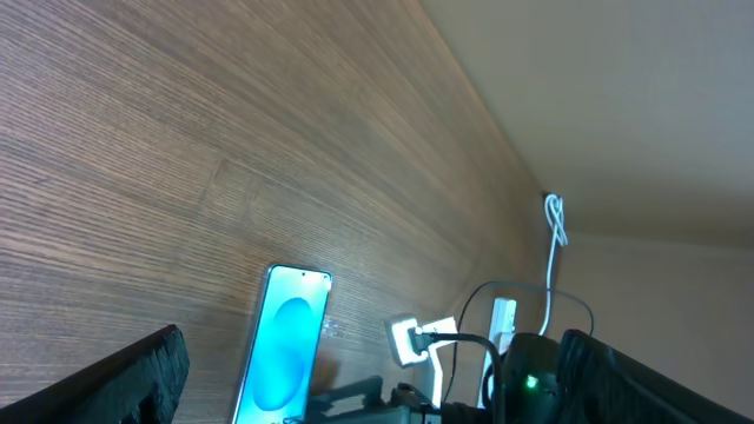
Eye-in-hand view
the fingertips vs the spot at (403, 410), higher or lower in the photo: higher
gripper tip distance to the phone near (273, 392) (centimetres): 26.0
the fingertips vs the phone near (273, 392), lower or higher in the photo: higher
